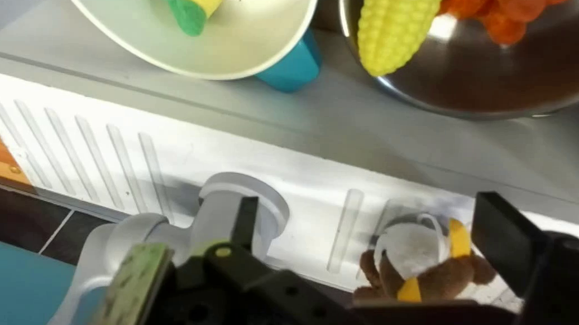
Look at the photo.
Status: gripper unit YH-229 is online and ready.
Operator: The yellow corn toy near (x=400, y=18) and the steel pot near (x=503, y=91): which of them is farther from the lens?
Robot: The steel pot.
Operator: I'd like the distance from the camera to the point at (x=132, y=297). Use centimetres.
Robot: About 9 cm.
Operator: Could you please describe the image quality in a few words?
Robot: Bright but slightly blurry
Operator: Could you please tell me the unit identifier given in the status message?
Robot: The unit identifier is YH-229.
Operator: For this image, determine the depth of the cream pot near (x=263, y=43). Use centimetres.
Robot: About 21 cm.
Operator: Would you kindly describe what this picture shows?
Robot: A wrist or gripper camera looks down on a toy-kitchen-like scene with a grey faucet, a brown plush toy, a pale bowl-like dish and a metal pot or bowl with a yellow corn toy.
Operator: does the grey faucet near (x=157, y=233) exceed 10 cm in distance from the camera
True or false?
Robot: True.
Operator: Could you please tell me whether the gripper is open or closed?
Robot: The gripper appears to be open.
